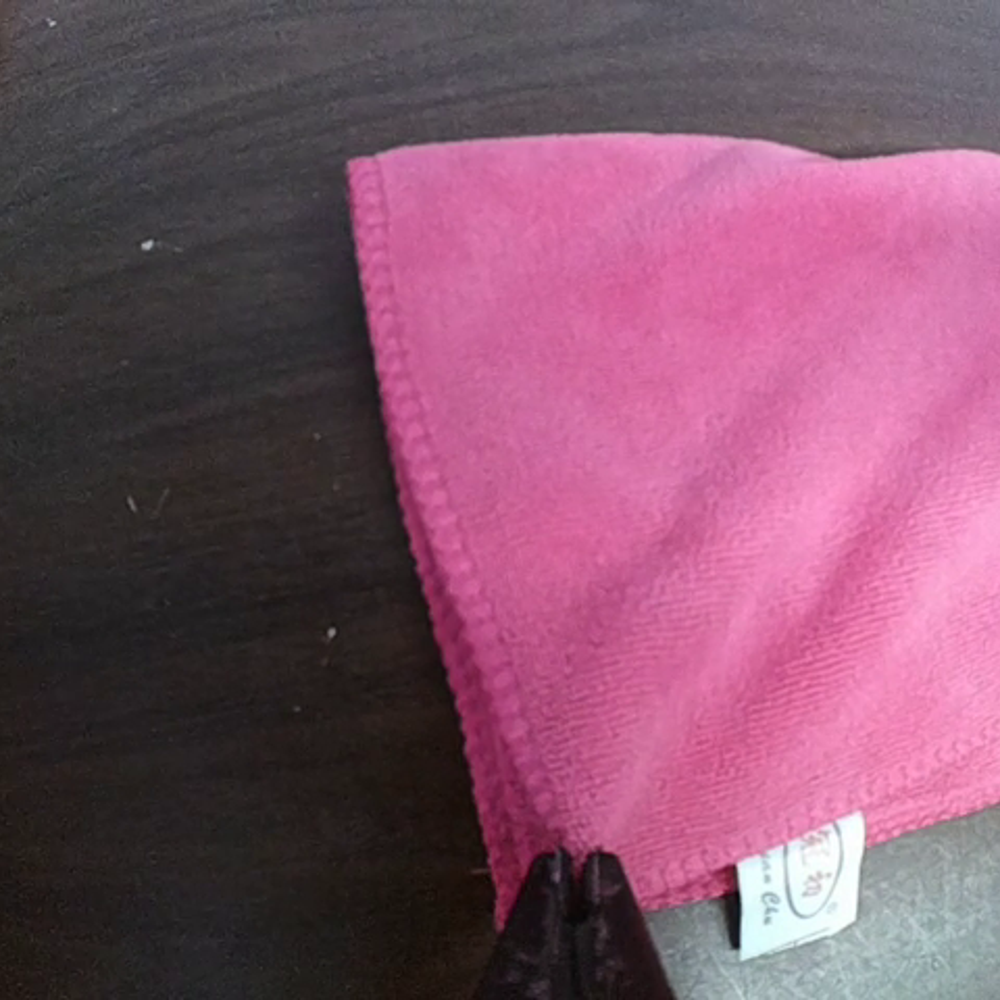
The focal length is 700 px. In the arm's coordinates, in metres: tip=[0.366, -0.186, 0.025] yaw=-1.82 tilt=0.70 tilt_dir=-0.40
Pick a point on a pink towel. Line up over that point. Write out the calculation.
Pink towel: pixel (807, 469)
Going straight down, the gripper lands at: (562, 862)
Offset right in the image ≈ 0.042 m
Offset up in the image ≈ 0.066 m
Image right, in the arm's axes = (cos(yaw), sin(yaw)) = (cos(-1.82), sin(-1.82)) = (-0.247, -0.969)
Image up, in the arm's axes = (-sin(yaw), cos(yaw)) = (0.969, -0.247)
Move = offset right × image right + offset up × image up = 0.042 × (-0.247, -0.969) + 0.066 × (0.969, -0.247) = (0.054, -0.057) m
Goal = tip + move = (0.366, -0.186) + (0.054, -0.057) = (0.420, -0.243) m
Distance to move = √(0.054² + (-0.057)²) = 0.079 m
Already lined up (within 0.02 m)? 0.079 ≥ 0.02, so no
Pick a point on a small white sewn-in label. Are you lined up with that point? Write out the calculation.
Small white sewn-in label: pixel (796, 886)
Going straight down, the gripper lands at: (562, 862)
Offset right in the image ≈ 0.040 m
Offset up in the image ≈ -0.006 m
Image right, in the arm's axes = (cos(yaw), sin(yaw)) = (cos(-1.82), sin(-1.82)) = (-0.247, -0.969)
Image up, in the arm's axes = (-sin(yaw), cos(yaw)) = (0.969, -0.247)
Move = offset right × image right + offset up × image up = 0.040 × (-0.247, -0.969) + (-0.006) × (0.969, -0.247) = (-0.016, -0.037) m
Goal = tip + move = (0.366, -0.186) + (-0.016, -0.037) = (0.350, -0.223) m
Distance to move = √((-0.016)² + (-0.037)²) = 0.040 m
Lined up (within 0.02 m)? 0.040 ≥ 0.02, so no
